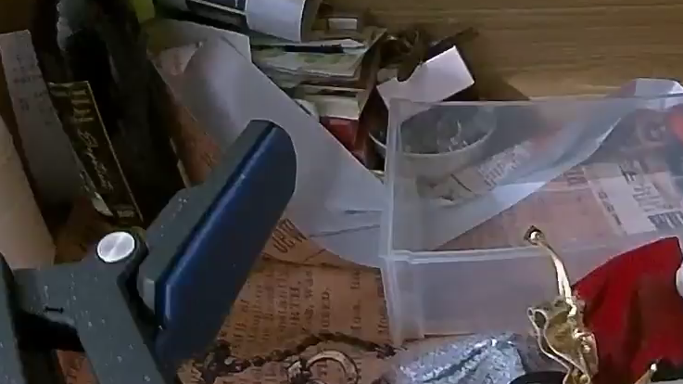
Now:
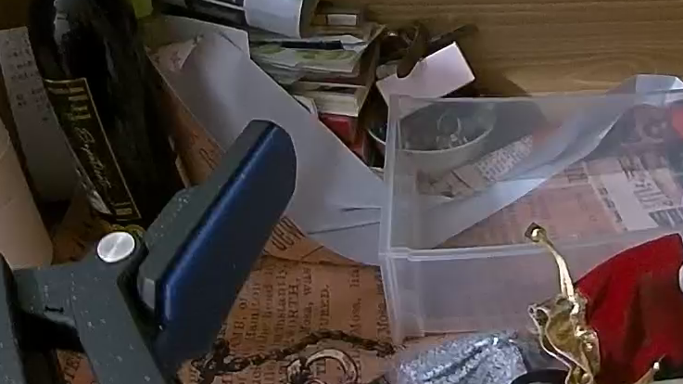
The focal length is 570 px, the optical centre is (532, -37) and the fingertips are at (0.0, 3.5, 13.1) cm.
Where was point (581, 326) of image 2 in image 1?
[579, 328]
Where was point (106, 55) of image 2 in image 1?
[108, 58]
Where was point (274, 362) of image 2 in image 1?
[275, 363]
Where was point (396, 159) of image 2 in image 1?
[396, 162]
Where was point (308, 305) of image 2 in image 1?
[309, 307]
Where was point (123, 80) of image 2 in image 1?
[126, 83]
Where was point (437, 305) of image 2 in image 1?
[437, 307]
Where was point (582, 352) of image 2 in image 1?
[580, 354]
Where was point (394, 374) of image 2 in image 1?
[394, 375]
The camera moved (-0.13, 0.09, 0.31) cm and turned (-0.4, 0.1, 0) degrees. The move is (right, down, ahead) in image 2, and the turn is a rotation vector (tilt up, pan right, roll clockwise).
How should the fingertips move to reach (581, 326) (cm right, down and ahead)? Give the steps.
Match in image 1: (579, 328)
Lens distortion: too large to triangulate
Depth ≈ 22.0 cm
Right of the camera ≈ 2.3 cm
Down from the camera ≈ 16.5 cm
From the fingertips = (right, down, depth) - fingertips = (2.3, 16.5, 22.0) - (0.0, 3.5, 13.1) = (2.3, 13.0, 8.9) cm
Between the fingers? no
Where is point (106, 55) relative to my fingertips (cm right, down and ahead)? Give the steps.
Match in image 1: (108, 58)
Lens distortion: too large to triangulate
Depth ≈ 24.4 cm
Right of the camera ≈ -23.2 cm
Down from the camera ≈ 5.0 cm
From the fingertips = (right, down, depth) - fingertips = (-23.2, 5.0, 24.4) - (0.0, 3.5, 13.1) = (-23.2, 1.5, 11.3) cm
Between the fingers? no
